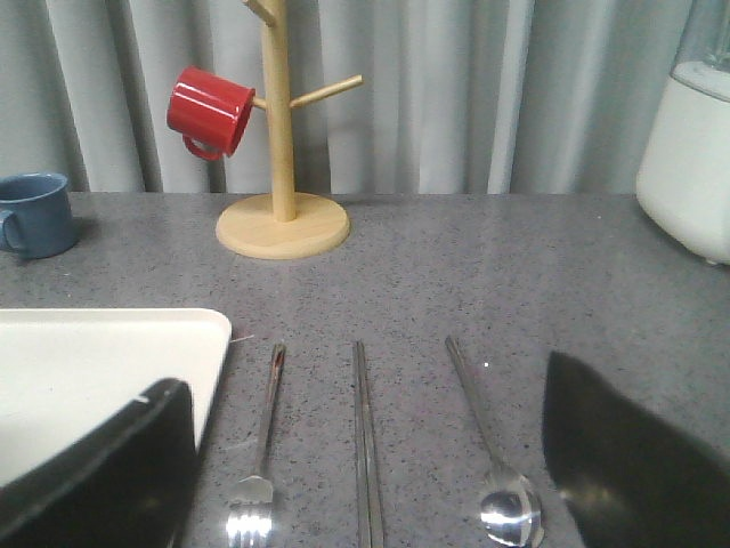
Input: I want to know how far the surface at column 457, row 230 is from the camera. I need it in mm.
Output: Its depth is about 638mm.
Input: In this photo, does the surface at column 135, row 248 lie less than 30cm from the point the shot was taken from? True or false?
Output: False.
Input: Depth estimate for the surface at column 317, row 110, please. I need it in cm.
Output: It's about 70.1cm away.
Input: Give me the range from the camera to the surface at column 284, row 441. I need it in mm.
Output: It's roughly 374mm from the lens.
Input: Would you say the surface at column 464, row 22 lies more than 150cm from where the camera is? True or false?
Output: False.
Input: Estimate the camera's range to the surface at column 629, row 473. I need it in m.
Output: Roughly 0.083m from the viewpoint.
